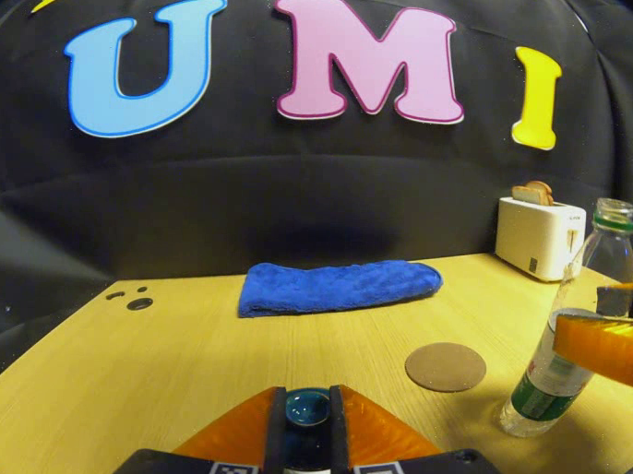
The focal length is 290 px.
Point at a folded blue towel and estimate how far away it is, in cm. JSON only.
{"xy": [340, 286], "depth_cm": 51.2}
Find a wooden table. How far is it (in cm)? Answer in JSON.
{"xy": [153, 369], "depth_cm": 31.4}
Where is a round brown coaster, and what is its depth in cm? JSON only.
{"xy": [445, 367], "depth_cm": 27.7}
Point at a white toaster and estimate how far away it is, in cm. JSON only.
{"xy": [538, 238], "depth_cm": 44.0}
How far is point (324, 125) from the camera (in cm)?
48.1
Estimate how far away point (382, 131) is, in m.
0.492
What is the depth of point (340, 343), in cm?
36.4
